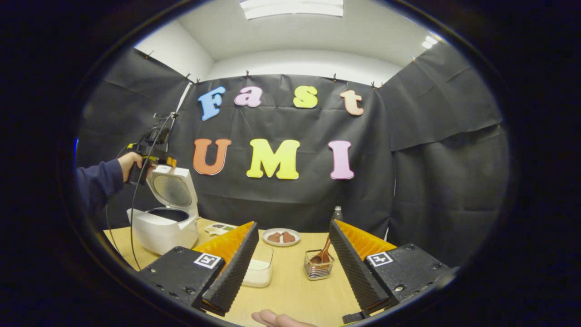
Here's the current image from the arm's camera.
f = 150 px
how about point [192, 231], is it farther than 70 cm from the camera no
Work out how far point [239, 171] is from the camera's viewpoint. Reply in plain English. It's about 93.3 cm away.
Estimate depth: point [202, 169]. Reply in plain English. Its depth is about 90.2 cm.
